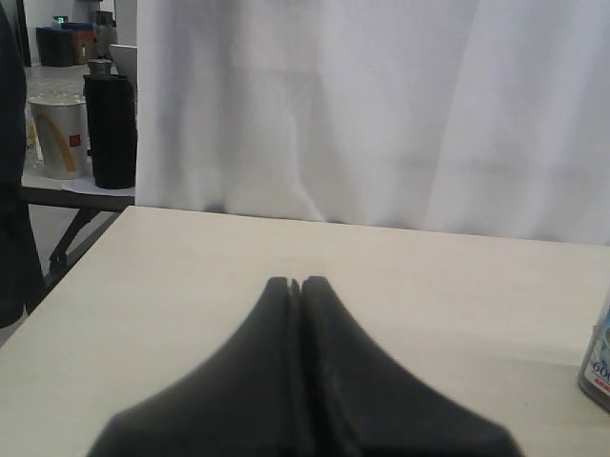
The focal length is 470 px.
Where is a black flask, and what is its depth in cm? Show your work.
Position in the image: (112, 129)
Opposite edges: (107, 60), (113, 189)
Size in the image = sqrt((113 - 107)^2 + (189 - 60)^2) = 129 px
Actual size: about 22.0 cm
Depth = focal length * actual size / size in the image = 470 * 22.0 / 129 = 80.2 cm
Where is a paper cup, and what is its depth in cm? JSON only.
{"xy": [59, 138], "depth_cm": 78.2}
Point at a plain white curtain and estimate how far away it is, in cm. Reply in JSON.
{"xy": [381, 115], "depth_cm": 64.5}
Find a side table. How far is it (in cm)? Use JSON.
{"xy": [67, 194], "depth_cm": 78.0}
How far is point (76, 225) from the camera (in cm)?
96.8
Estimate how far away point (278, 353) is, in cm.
7.9
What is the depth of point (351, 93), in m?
0.631
